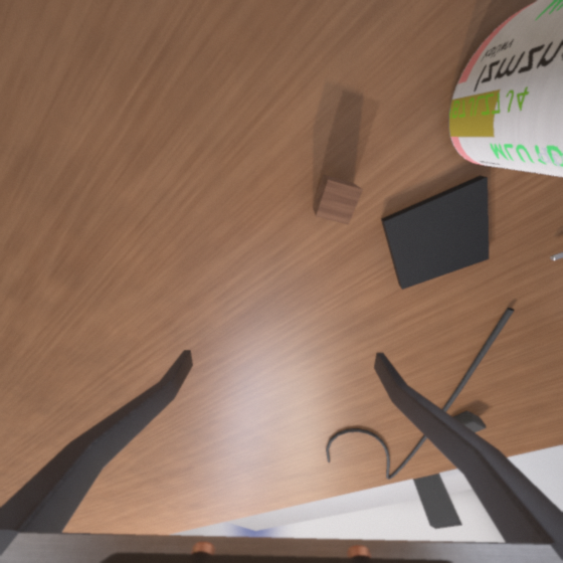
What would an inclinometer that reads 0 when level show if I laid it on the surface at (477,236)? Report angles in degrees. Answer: Approx. 0 degrees.
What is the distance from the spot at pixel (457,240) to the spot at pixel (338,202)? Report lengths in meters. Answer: Approx. 0.11 m.
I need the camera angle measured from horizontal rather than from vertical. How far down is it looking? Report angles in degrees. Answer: Approx. 57 degrees.
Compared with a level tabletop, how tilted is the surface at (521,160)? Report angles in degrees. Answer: Approx. 89 degrees.
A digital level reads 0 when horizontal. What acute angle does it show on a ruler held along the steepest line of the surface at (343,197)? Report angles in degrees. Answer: Approx. 0 degrees.
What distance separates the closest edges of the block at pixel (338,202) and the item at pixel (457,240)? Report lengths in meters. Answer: Approx. 0.03 m.
